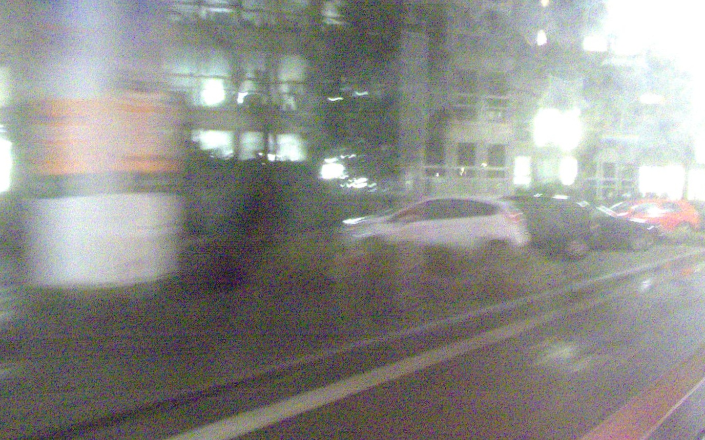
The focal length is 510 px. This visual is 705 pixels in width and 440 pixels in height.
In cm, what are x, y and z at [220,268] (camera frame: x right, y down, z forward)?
(-206, 72, 775)

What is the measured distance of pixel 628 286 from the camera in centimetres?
912

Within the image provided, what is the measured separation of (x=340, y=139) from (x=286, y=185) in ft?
6.68

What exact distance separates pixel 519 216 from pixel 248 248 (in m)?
5.61

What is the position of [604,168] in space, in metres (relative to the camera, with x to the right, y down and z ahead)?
(19.28, -3.90, 41.24)

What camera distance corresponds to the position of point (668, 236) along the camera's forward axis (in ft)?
57.3

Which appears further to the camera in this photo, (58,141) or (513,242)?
(513,242)

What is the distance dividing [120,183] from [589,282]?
7.97 meters

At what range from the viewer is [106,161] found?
17.9 feet

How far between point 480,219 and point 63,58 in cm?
791

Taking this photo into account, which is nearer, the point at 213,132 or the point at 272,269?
the point at 272,269

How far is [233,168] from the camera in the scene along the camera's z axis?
12.6 meters

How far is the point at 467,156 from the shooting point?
32043mm

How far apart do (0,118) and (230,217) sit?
545 cm

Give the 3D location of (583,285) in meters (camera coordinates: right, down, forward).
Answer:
(3.89, 1.06, 9.18)

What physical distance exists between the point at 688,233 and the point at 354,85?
38.4 feet

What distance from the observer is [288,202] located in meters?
13.9

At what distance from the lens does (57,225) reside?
217 inches

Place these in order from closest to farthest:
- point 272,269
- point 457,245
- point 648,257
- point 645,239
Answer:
point 272,269 → point 457,245 → point 648,257 → point 645,239

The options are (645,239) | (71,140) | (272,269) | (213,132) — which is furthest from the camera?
(213,132)

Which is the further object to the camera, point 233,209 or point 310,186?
point 310,186

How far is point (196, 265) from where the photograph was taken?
26.0 ft

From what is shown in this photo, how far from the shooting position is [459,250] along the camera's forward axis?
8.75m
